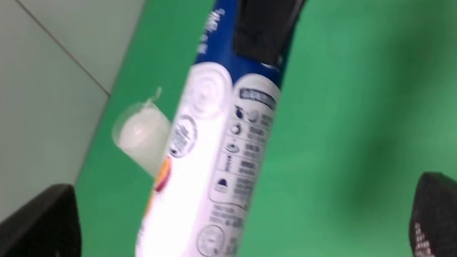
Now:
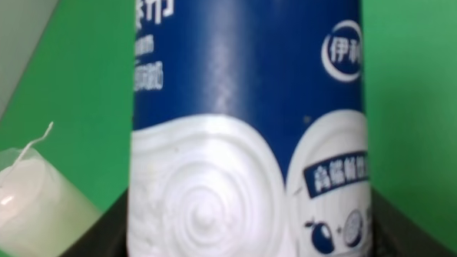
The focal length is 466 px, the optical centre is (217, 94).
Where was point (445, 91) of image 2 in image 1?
out of view
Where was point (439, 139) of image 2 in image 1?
[447, 105]
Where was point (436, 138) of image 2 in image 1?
[445, 104]
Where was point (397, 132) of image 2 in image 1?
[420, 100]
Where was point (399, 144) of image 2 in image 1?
[420, 107]
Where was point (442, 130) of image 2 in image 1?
[450, 99]
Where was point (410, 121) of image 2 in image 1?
[430, 92]
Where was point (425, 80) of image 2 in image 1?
[444, 66]
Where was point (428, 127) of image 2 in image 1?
[441, 97]
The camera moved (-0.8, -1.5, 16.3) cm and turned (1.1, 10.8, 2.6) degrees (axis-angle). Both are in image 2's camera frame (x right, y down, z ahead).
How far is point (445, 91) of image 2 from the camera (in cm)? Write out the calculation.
In image 1: out of view, so can't triangulate
Depth: about 27.5 cm
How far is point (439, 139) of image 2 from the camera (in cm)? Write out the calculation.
In image 1: (447, 105)
Lens distortion: small
Without the rotation = (447, 105) rotated by (-1.1, -10.8, -2.6) degrees = (346, 105)
Parallax in x = 346 - 439 = -93 px
Pixels from centre = 346 - 217 = 129 px
Depth = (focal length * move right - pixels from centre * move ahead) / parallax = (466 * (-0.8) - 129 * 16.3) / (-93) = (-372.8 - 2102.7) / (-93) = -2475.5 / (-93) = 26.6 cm
